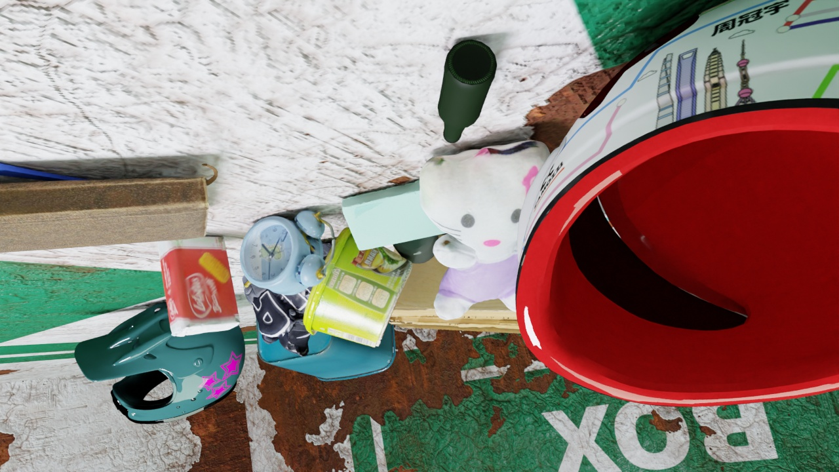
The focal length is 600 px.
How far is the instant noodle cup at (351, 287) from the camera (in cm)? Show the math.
Edge pixels: (350, 231), (308, 331)
Actual size ≈ 13.7 cm
Size in the image = √((350 - 308)² + (331 - 231)²) = 108 px
Depth = focal length · actual size / size in the image = 600 · 13.7 / 108 = 76.1 cm
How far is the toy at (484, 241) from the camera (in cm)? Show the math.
Edge pixels: (513, 142), (513, 311)
Actual size ≈ 17.1 cm
Size in the image = 311 - 142 = 169 px
Depth = focal length · actual size / size in the image = 600 · 17.1 / 169 = 60.7 cm
